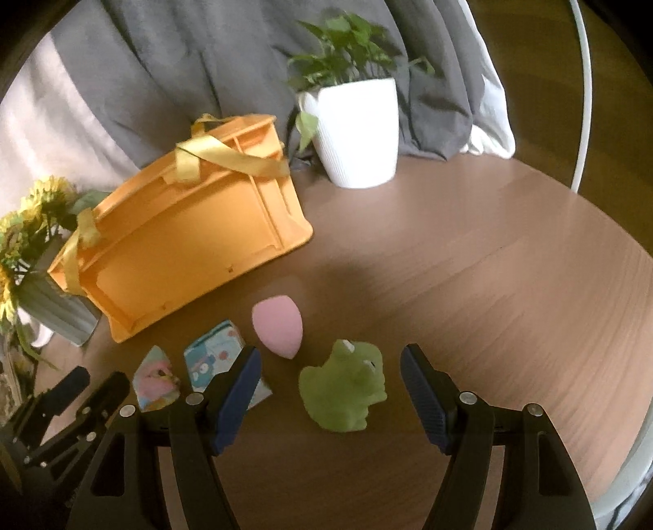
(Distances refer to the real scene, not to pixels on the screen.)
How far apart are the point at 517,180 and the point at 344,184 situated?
282mm

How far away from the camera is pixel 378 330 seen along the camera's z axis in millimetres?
187

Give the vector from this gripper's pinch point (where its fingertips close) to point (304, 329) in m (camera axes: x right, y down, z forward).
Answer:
(-0.022, 0.004, 0.072)

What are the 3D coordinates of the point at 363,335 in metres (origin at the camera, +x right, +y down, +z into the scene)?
(0.025, 0.042, 0.187)

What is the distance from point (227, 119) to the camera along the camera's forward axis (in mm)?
288

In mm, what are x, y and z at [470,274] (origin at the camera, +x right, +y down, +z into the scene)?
(125, -5, 202)

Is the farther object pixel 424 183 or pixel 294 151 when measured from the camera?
pixel 294 151

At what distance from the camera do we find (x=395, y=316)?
0.631ft

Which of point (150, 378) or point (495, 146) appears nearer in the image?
point (150, 378)

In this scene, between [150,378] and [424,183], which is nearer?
[150,378]

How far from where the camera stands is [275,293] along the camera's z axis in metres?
0.235

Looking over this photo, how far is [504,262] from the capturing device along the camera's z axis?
0.661 ft

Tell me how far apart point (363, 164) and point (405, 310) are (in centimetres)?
21.5

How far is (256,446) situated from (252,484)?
3.0cm

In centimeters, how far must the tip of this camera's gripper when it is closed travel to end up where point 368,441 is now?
6.9

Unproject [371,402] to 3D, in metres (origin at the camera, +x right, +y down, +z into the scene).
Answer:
(0.025, 0.074, 0.139)

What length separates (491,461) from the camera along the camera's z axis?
10.1 centimetres

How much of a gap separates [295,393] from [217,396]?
0.102 m

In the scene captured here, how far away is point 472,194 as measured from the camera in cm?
28.5

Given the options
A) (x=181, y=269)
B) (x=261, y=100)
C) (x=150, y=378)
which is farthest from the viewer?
(x=261, y=100)

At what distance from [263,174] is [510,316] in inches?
9.42

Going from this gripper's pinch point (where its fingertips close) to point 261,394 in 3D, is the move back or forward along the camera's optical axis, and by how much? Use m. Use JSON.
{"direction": "forward", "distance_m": 0.030}

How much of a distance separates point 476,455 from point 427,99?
18.29 inches

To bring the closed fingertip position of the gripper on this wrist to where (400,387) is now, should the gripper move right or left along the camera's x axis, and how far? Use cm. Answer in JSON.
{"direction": "right", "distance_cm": 4.6}

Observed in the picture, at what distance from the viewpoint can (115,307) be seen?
208 mm

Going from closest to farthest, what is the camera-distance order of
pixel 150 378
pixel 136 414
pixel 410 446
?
1. pixel 136 414
2. pixel 410 446
3. pixel 150 378

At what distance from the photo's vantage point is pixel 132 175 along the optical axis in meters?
0.327
